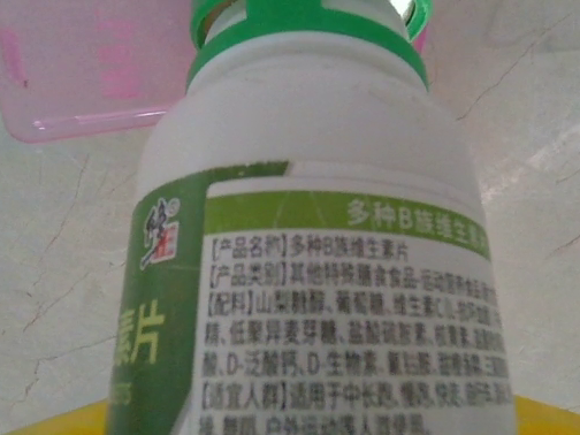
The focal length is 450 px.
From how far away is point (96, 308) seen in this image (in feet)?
0.547

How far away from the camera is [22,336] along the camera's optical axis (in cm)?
18.1

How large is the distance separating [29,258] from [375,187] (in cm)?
15.2

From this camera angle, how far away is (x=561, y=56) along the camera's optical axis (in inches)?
3.98

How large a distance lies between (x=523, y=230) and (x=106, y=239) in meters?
0.128

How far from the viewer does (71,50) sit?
120mm

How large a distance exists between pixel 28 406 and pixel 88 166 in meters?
0.135

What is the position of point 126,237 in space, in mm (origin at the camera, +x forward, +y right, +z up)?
(148, -53, -7)

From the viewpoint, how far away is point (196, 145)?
4.9 centimetres

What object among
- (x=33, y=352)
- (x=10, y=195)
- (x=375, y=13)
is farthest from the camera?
(x=33, y=352)

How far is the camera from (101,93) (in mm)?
124

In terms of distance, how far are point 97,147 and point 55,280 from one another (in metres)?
0.058

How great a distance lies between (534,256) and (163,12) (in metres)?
0.119

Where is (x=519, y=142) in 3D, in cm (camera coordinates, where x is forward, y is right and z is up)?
(11.2, 5.8, 1.9)

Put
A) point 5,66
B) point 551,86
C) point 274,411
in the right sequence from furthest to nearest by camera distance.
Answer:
point 5,66 → point 551,86 → point 274,411

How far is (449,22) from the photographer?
0.333 feet

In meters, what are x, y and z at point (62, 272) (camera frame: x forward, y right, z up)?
(0.160, -0.079, -0.019)

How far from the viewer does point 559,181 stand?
0.115 m

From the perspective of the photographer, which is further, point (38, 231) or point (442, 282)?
point (38, 231)

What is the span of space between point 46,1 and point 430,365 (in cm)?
12.4

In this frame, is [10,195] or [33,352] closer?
[10,195]

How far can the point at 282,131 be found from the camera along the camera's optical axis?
0.153ft
